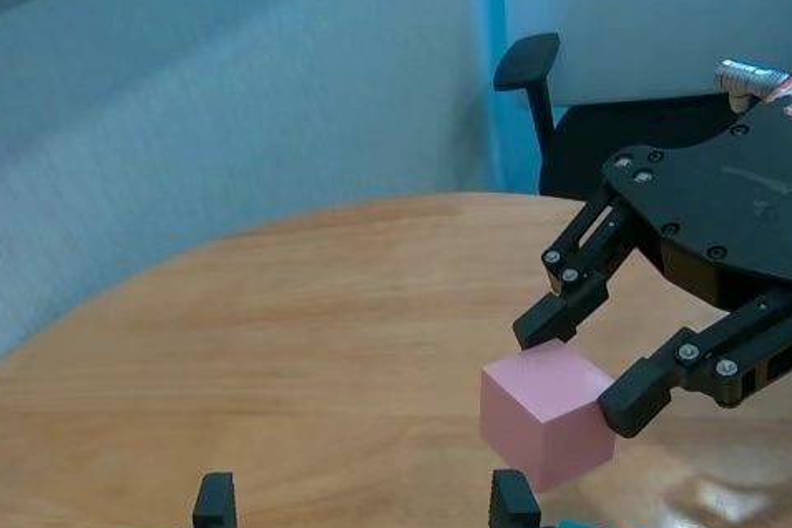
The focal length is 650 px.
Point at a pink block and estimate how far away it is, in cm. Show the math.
Pixel: (540, 415)
Edge pixels: (524, 350), (575, 476)
Span in pixels = sqrt((575 - 524)^2 + (476 - 350)^2) = 136 px
Real span: about 4.1 cm
Depth = focal length * real span / span in pixels = 650 * 4.1 / 136 = 19.6 cm
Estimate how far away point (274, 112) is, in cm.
74.3
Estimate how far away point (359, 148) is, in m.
0.90
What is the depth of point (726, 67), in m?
0.24
